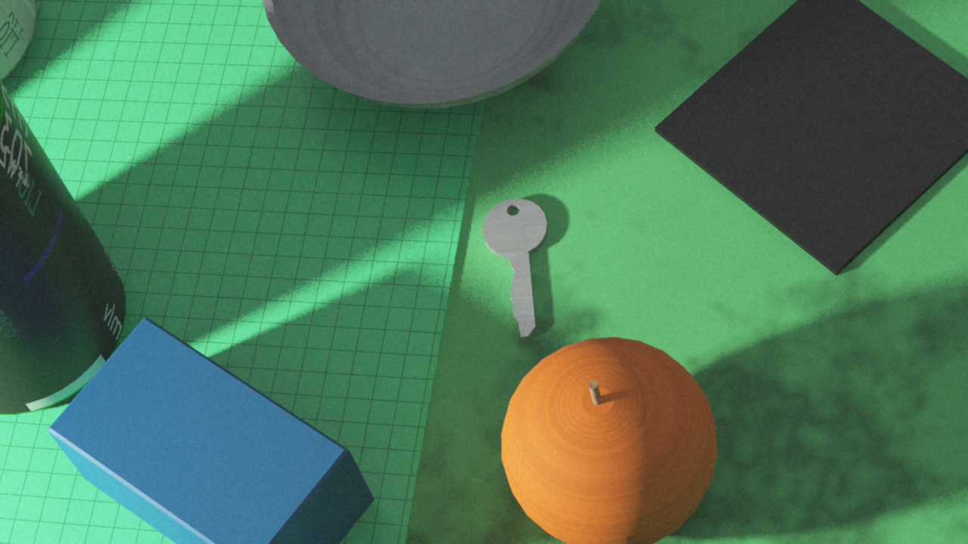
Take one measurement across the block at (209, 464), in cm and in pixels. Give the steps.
True size ≈ 5.2 cm
Edge pixels: (163, 534), (259, 391)
Size in pixels = √((259 − 163)² + (534 − 391)²) = 172 px
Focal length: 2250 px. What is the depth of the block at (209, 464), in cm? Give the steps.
Depth = focal length × true size ÷ size in pixels = 2250 × 5.2 ÷ 172 = 68.0 cm
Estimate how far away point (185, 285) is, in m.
0.715
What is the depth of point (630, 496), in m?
0.608
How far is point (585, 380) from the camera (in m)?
0.615
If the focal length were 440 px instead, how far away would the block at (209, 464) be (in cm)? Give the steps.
Depth = focal length × true size ÷ size in pixels = 440 × 5.2 ÷ 172 = 13.3 cm
